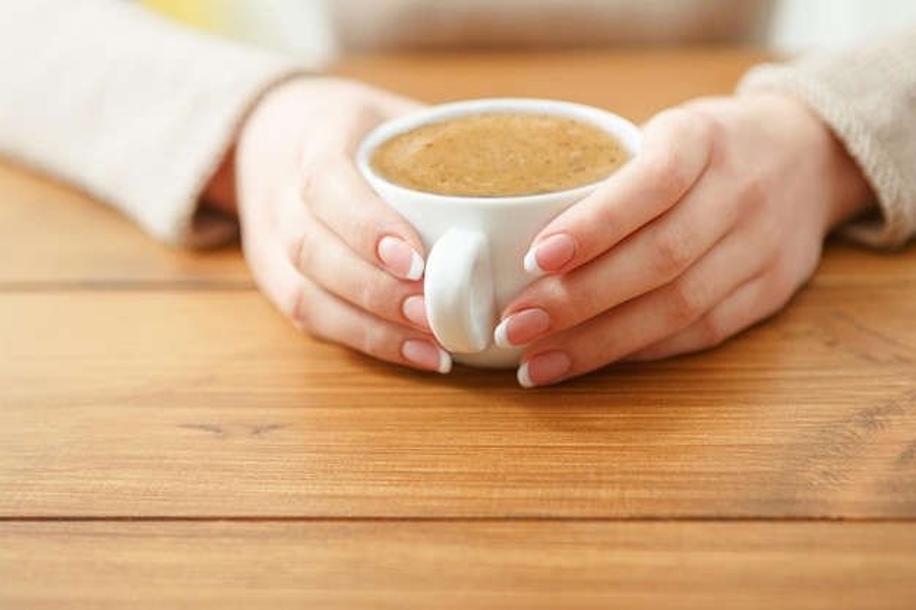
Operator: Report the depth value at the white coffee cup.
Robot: 18.9 inches
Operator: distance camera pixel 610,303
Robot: 19.9 inches
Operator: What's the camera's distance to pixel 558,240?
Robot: 19.0 inches
